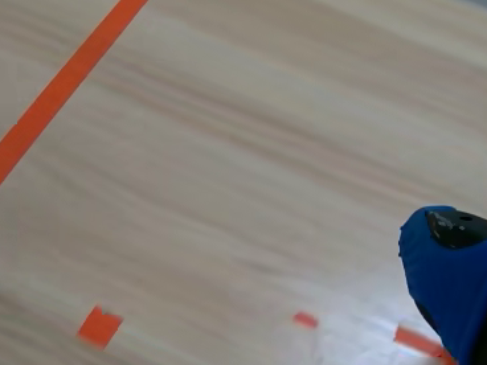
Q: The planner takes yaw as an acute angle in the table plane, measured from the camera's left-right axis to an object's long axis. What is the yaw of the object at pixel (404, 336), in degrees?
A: 22°
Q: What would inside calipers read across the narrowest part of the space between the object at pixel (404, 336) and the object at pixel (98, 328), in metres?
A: 0.163 m
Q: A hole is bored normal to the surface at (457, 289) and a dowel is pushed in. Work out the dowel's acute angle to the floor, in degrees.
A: 7°
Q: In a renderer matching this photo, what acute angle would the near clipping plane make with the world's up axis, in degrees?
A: 59°
